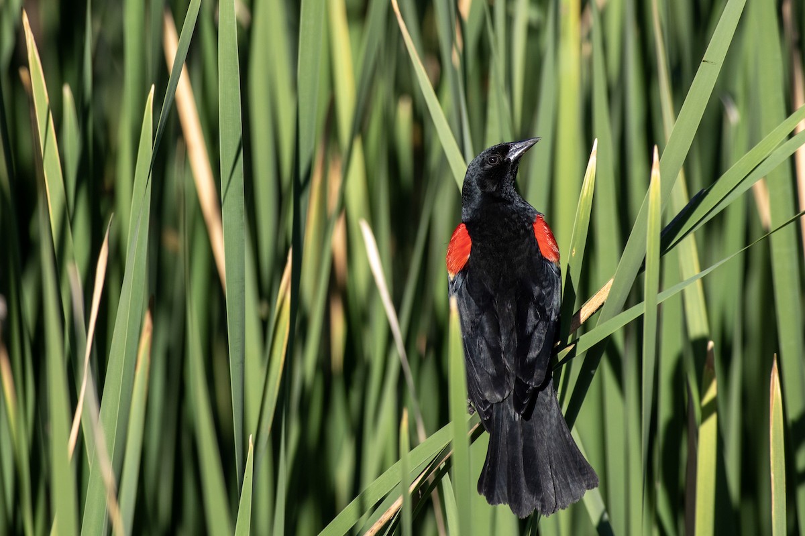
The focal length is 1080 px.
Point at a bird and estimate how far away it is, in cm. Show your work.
Pixel: (514, 337)
Opposite edges: (488, 150), (536, 510)
Apparent size = sqrt((536 - 488)**2 + (510 - 150)**2) = 363 px
Real size ~ 22.2 cm
Distance = focal length * real size / apparent size = 1080 * 22.2 / 363 = 66.0 cm
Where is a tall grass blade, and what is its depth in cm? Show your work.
Pixel: (578, 244)
Opposite edges: (562, 338), (596, 141)
Apparent size = sqrt((596 - 562)**2 + (338 - 141)**2) = 200 px
Real size ~ 10.9 cm
Distance = focal length * real size / apparent size = 1080 * 10.9 / 200 = 58.9 cm
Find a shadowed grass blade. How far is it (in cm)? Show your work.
Pixel: (651, 331)
Opposite edges: (644, 528), (653, 152)
Apparent size = sqrt((653 - 644)**2 + (528 - 152)**2) = 376 px
Real size ~ 17.7 cm
Distance = focal length * real size / apparent size = 1080 * 17.7 / 376 = 50.8 cm
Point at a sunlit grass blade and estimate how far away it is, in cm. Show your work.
Pixel: (196, 151)
Opposite edges: (165, 13), (225, 286)
Apparent size = sqrt((225 - 165)**2 + (286 - 13)**2) = 280 px
Real size ~ 17.8 cm
Distance = focal length * real size / apparent size = 1080 * 17.8 / 280 = 68.7 cm
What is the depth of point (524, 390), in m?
0.623
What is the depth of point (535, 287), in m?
0.675
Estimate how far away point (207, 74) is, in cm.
68.1
